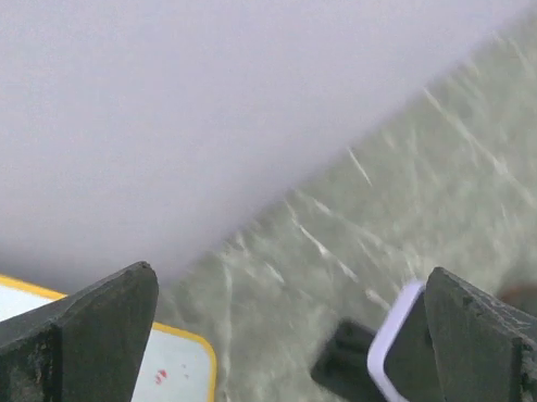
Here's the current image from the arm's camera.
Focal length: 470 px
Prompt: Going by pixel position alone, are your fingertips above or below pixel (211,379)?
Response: above

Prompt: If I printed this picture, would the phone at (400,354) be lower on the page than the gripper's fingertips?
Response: yes

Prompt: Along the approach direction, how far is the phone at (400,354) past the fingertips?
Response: 4.6 centimeters

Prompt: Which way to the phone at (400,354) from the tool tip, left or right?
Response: right

